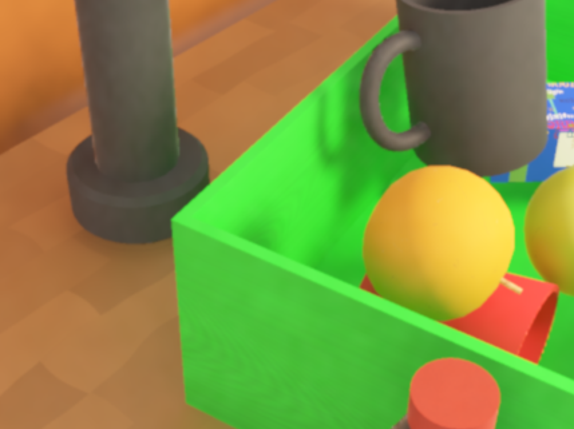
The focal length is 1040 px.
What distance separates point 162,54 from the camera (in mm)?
554

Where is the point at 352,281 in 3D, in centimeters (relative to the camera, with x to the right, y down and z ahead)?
(3.7, 3.7, 58.2)

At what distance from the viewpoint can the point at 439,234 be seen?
42.2cm

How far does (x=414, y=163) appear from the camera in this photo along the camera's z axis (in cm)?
66.4

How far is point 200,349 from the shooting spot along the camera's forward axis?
48.7cm

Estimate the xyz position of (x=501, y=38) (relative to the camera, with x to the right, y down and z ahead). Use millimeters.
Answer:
(102, -84, 488)

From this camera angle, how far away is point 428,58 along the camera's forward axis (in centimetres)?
50.4

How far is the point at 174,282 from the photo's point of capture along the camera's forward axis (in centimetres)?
58.5

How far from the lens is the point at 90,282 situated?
0.584 meters

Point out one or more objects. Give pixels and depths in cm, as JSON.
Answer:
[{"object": "mug", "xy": [467, 62], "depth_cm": 49.5}]

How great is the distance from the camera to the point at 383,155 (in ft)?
2.041
